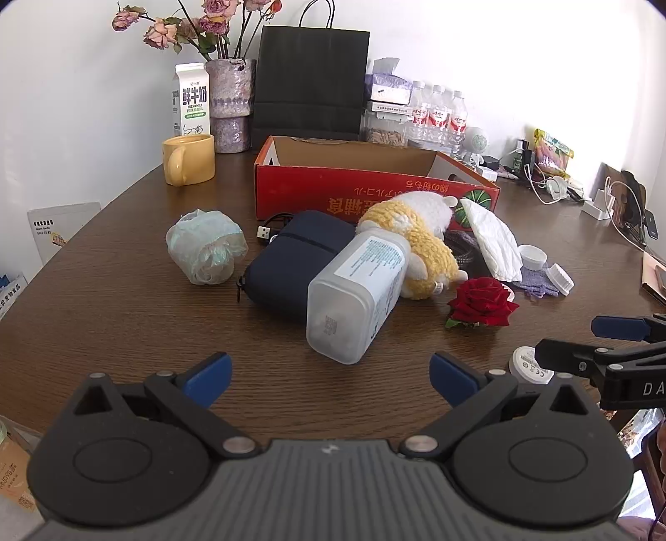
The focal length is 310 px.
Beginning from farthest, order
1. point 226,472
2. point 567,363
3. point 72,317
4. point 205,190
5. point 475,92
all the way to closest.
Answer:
point 475,92 → point 205,190 → point 72,317 → point 567,363 → point 226,472

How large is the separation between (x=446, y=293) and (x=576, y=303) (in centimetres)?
18.9

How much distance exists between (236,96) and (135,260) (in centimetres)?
51.6

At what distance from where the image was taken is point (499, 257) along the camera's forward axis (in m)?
0.29

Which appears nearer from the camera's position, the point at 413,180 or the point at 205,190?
the point at 413,180

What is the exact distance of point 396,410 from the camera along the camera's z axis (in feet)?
0.58

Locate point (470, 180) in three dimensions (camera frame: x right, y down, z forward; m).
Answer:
(0.222, -0.156, 0.443)

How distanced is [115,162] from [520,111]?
128.5cm

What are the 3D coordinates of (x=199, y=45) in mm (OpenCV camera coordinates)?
(-300, -529, 513)

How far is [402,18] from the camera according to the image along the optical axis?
60.3cm

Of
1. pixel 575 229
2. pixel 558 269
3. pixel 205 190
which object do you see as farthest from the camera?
pixel 575 229

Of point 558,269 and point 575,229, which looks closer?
point 558,269

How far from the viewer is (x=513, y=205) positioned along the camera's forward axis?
0.57 metres

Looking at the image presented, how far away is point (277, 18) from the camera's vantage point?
58.6cm

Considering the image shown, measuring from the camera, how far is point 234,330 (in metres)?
0.22

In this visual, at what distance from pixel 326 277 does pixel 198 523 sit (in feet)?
0.49

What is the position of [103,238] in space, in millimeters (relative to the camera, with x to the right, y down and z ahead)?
(-290, -50, 317)

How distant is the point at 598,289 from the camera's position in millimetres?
320

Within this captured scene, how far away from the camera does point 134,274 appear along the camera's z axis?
0.26 meters

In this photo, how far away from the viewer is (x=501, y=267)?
28.6 centimetres

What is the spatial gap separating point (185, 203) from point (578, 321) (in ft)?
1.75

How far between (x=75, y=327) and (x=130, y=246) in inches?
5.37

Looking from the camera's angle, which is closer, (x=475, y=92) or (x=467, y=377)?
(x=467, y=377)
